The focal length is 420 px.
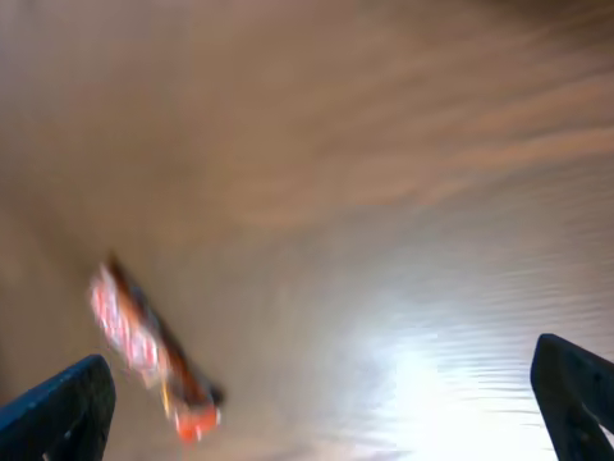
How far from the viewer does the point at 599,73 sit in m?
0.227

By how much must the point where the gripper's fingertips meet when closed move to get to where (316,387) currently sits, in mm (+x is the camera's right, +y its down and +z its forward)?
(7, 86, 223)

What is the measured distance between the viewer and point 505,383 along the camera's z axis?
0.266 m

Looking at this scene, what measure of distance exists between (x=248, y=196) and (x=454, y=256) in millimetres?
155

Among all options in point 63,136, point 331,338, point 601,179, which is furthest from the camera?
point 63,136

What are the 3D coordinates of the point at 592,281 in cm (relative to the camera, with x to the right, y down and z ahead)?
(16.8, 3.0, 24.0)

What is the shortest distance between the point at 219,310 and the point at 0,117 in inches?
11.80

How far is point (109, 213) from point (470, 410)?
332mm

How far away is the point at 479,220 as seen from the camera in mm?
260

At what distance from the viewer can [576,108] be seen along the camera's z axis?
23.3 centimetres

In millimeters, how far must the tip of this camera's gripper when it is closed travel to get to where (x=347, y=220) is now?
203

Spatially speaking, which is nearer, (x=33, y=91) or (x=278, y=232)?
(x=278, y=232)

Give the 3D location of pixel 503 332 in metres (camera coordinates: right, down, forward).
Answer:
(0.125, 0.065, 0.262)

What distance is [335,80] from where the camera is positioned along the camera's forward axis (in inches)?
11.11

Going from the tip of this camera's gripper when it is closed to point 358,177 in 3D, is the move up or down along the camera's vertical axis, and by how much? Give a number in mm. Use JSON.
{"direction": "up", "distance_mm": 71}

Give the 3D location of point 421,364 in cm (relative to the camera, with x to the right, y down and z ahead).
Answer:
(7.9, 9.2, 28.5)

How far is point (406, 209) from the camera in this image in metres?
0.276

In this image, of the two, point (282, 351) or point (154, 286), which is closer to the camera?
point (282, 351)

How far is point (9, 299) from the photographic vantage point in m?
0.442

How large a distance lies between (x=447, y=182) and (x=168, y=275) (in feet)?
0.783

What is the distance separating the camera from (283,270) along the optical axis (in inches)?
12.41

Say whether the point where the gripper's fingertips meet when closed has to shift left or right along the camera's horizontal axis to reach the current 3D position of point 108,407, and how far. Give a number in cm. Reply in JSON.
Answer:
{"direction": "left", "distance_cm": 4.7}

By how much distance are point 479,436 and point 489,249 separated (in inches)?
5.02

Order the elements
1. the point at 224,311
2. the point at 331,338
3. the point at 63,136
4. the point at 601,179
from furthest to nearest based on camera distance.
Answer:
the point at 63,136
the point at 224,311
the point at 331,338
the point at 601,179

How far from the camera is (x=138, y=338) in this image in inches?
13.93

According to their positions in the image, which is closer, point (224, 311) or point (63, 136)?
point (224, 311)

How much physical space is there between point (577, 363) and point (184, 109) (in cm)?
31.6
